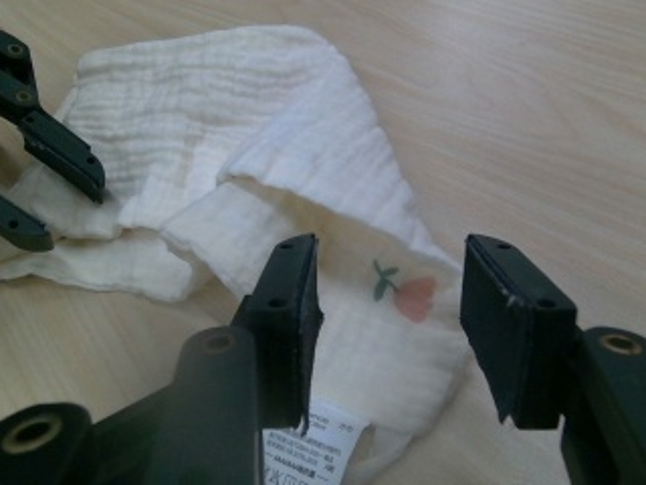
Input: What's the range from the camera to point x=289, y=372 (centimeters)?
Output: 7.2 cm
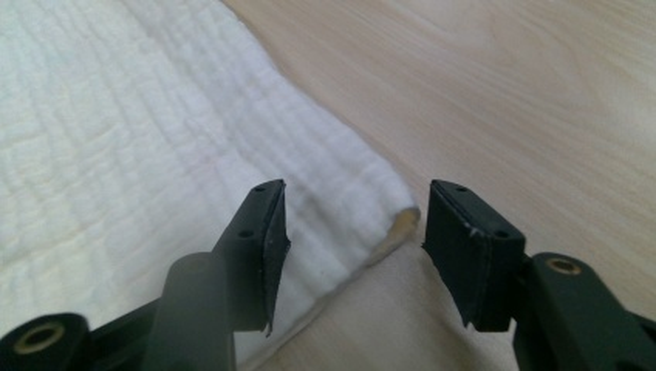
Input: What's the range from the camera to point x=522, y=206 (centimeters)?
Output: 11.5 cm
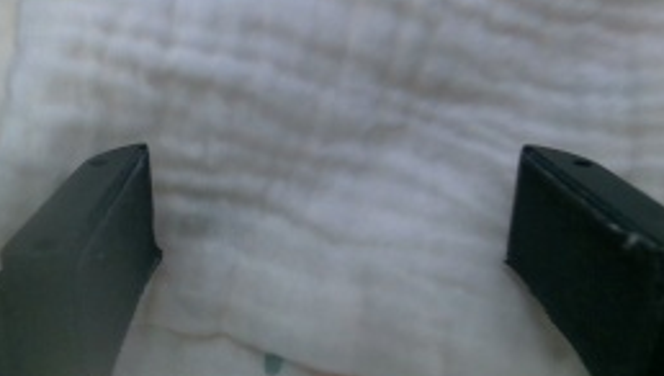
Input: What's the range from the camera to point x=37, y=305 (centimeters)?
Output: 6.4 cm
